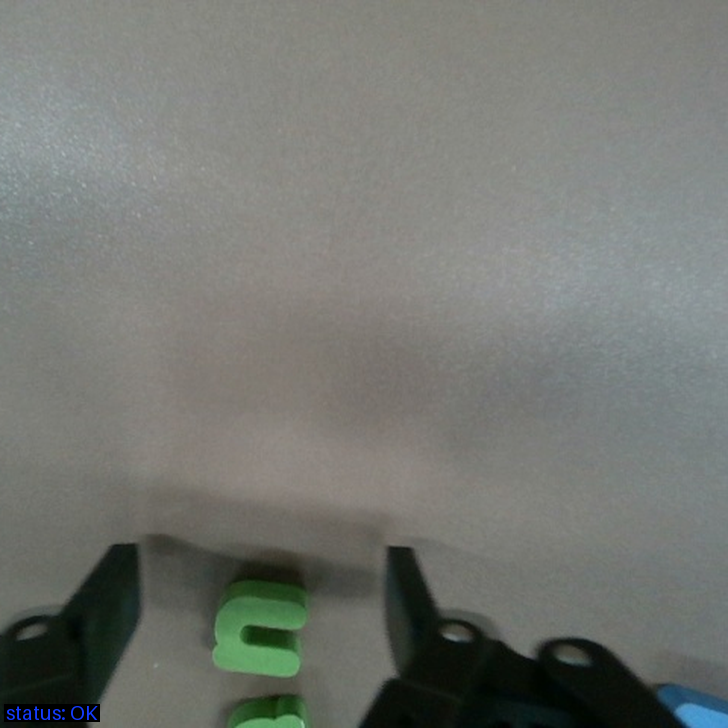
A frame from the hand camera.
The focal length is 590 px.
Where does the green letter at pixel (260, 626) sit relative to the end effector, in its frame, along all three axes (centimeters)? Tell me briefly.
The fingertips need to go 0.0cm to the left, 0.9cm down and 0.2cm back.
